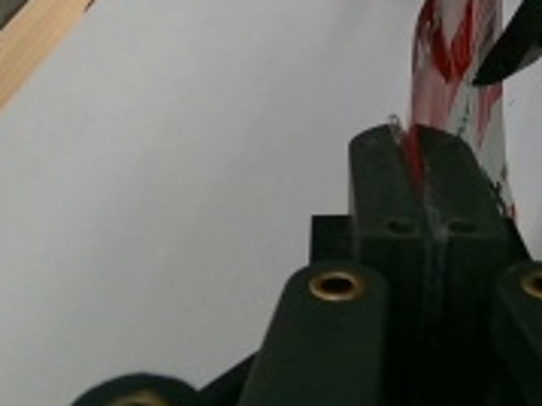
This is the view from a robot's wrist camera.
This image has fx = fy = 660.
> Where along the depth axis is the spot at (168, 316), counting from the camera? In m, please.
~0.356 m
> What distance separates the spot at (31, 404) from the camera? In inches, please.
~13.8 in
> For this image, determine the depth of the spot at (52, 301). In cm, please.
~38.0 cm
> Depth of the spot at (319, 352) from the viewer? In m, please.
~0.064 m
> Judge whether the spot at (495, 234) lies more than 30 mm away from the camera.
Yes
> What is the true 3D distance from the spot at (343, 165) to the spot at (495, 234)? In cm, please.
~29.5 cm
